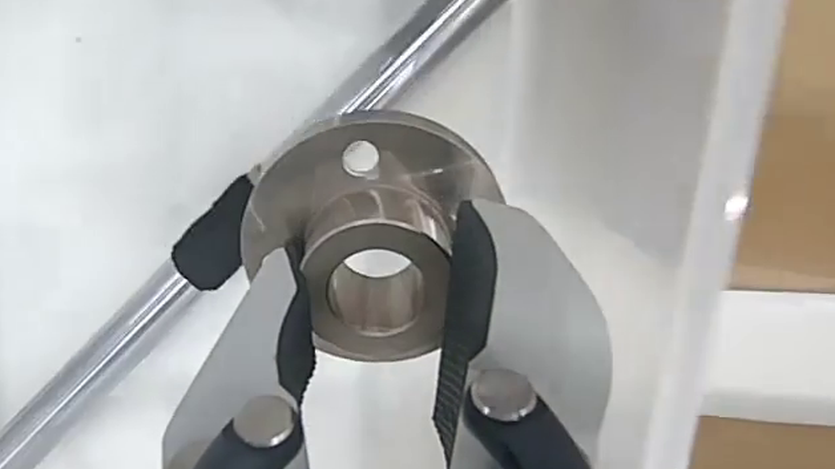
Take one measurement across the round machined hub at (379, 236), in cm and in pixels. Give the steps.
Real size: about 4.0 cm
Opposite edges: (257, 184), (449, 267)
Apparent size = sqrt((449 - 257)^2 + (267 - 184)^2) = 209 px
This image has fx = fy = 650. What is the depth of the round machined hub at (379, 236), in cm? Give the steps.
Depth = focal length * real size / apparent size = 650 * 4.0 / 209 = 12.4 cm
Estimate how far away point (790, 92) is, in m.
0.210
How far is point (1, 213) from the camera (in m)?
0.207
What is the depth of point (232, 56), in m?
0.204
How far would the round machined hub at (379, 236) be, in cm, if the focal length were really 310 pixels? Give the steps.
Depth = focal length * real size / apparent size = 310 * 4.0 / 209 = 5.9 cm
